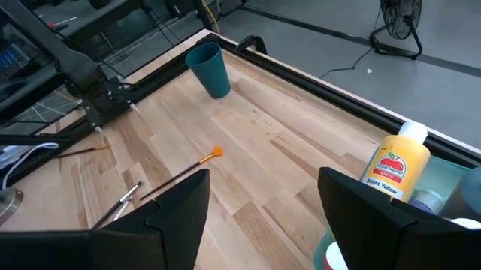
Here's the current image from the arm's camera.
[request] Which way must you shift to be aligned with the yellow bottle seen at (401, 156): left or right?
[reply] Right.
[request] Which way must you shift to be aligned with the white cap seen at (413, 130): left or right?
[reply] Right.
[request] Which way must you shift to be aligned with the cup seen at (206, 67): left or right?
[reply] Left.
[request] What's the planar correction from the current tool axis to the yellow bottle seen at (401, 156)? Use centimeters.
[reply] 15.6 centimeters to the right; 5.7 centimeters down.
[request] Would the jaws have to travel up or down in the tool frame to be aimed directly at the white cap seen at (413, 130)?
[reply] Down.
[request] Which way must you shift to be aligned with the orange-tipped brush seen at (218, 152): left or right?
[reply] Left.
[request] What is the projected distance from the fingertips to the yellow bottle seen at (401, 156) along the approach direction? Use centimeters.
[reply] 13.8 centimeters.
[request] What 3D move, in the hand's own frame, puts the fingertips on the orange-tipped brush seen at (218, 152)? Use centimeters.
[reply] 6.3 centimeters to the left; 14.2 centimeters down; 33.3 centimeters forward.
